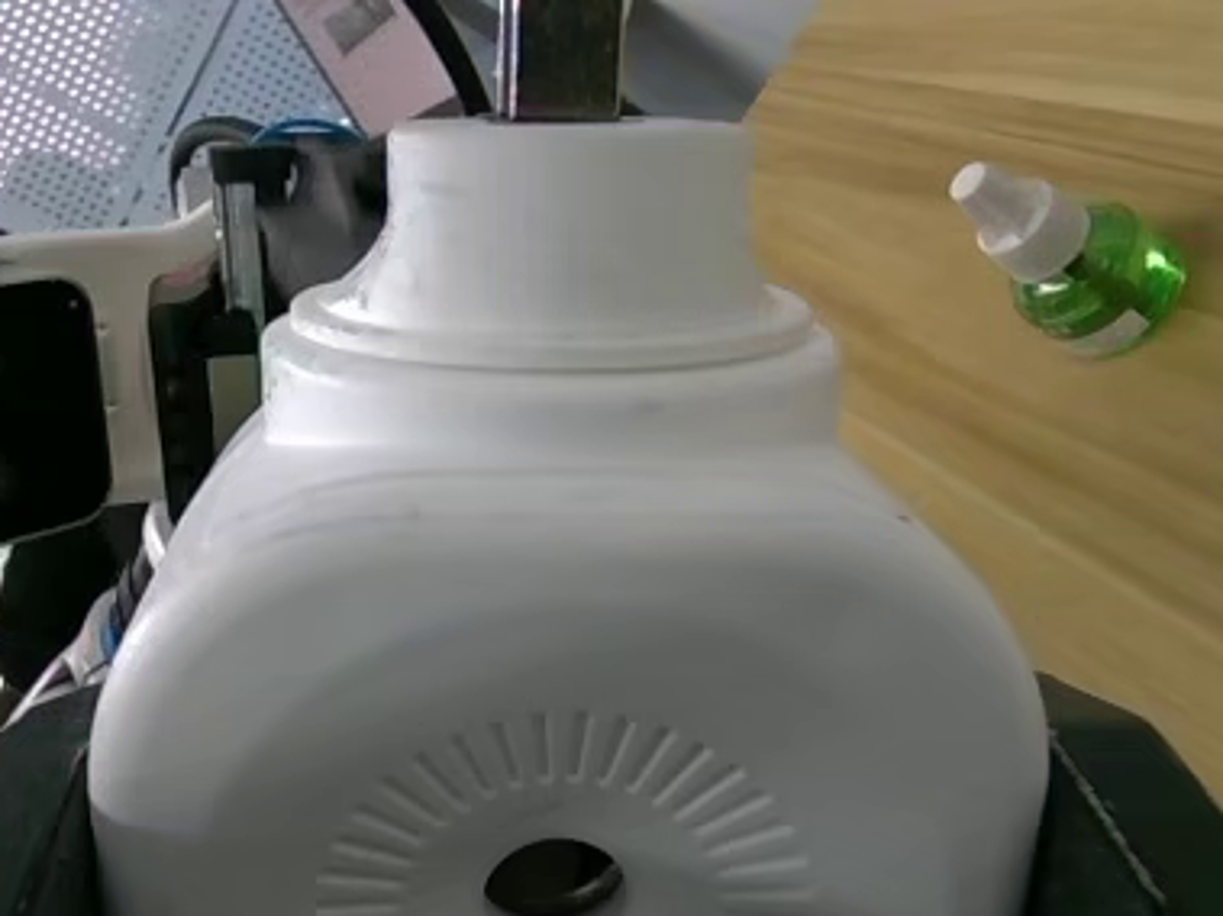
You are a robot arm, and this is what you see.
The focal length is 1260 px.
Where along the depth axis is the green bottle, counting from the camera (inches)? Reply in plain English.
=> It's 15.0 inches away.
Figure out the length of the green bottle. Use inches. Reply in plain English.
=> That's around 3.1 inches.
